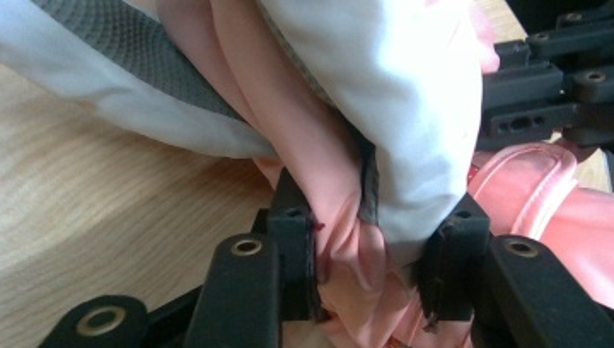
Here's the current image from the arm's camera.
1. Does the glove at (367, 229) fall at a range of less than 100 millimeters from the camera?
a. No
b. Yes
b.
2. Camera distance of the surface at (227, 222)?
a. 69 millimeters
b. 433 millimeters
c. 235 millimeters
d. 127 millimeters
d.
3. What depth does the camera see the surface at (418, 261) at?
a. 38 millimeters
b. 84 millimeters
c. 18 millimeters
b.
4. What's the camera depth reading for the surface at (210, 214)?
a. 64 millimeters
b. 125 millimeters
c. 89 millimeters
b.
5. Who is nearer to the camera, the surface at (567, 232) or the surface at (340, 99)?
a. the surface at (567, 232)
b. the surface at (340, 99)
b.
6. So is the surface at (210, 65) further from the camera than 100 millimeters, would you say?
a. No
b. Yes
a.
